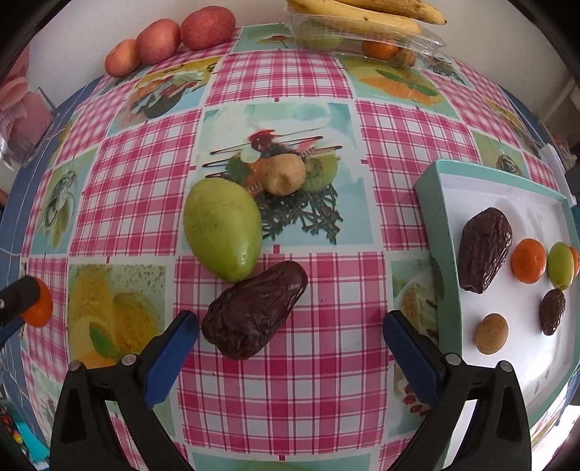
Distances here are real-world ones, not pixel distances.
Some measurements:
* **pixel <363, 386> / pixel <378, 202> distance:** 11.0 centimeters
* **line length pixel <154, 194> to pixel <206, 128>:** 6.3 centimeters
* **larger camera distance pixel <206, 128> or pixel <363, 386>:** Pixel <206, 128>
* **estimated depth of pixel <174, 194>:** 13.3 centimeters
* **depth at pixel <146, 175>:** 13.7 centimeters
